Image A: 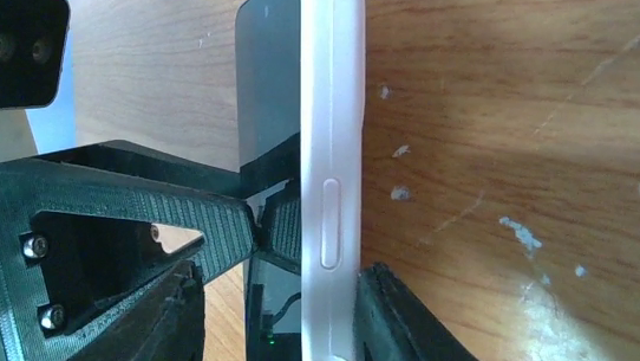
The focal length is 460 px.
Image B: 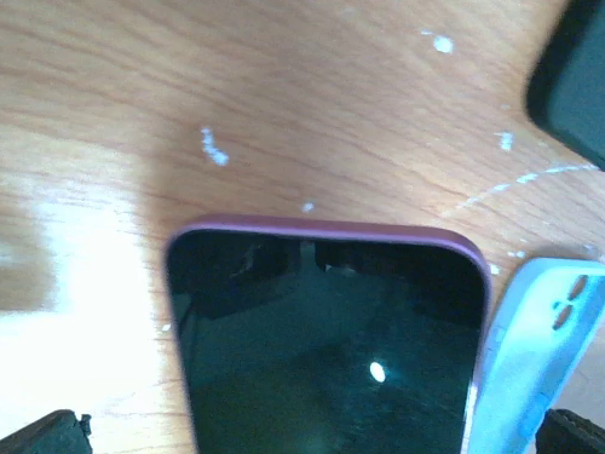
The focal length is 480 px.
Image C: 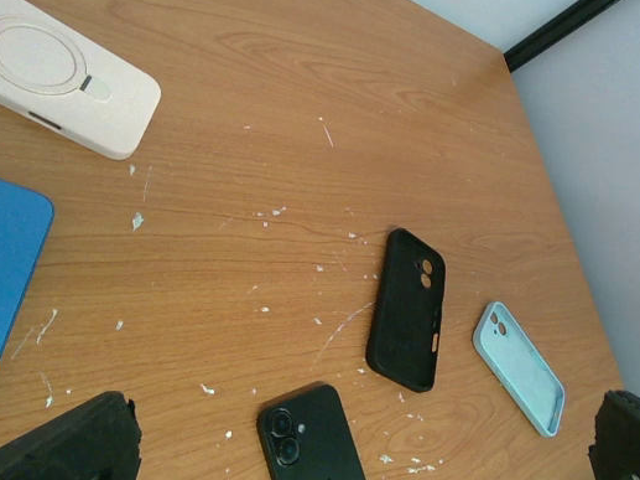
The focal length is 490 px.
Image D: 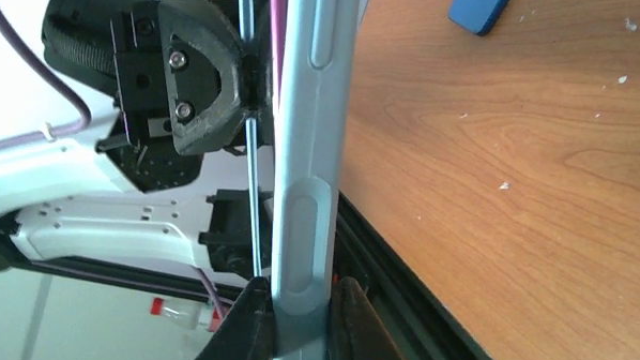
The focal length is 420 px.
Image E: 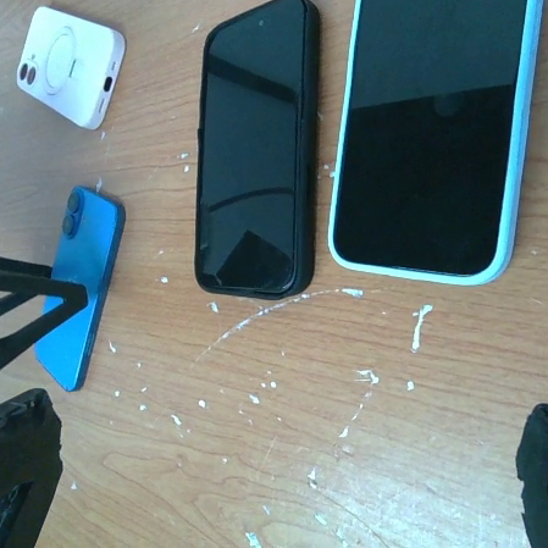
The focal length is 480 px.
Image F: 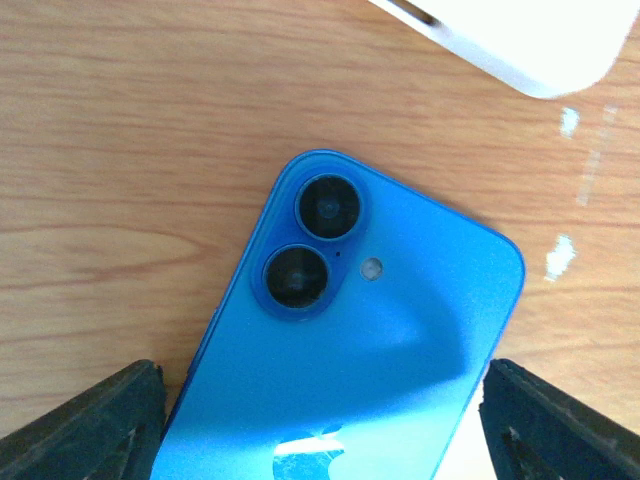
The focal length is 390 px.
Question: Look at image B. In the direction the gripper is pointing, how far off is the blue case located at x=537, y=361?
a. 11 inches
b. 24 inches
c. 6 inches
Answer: c

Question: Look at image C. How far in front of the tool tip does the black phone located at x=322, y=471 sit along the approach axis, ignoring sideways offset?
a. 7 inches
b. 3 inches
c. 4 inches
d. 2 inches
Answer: a

